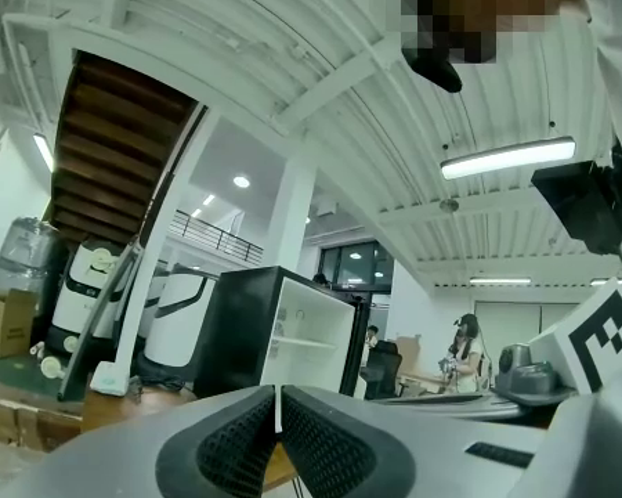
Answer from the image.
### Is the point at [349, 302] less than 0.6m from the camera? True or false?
false

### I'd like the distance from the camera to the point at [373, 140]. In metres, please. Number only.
2.598

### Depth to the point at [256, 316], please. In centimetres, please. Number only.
60.7

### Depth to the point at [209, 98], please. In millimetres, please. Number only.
1859

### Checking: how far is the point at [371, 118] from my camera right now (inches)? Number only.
90.5

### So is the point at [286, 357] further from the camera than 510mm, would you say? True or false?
true

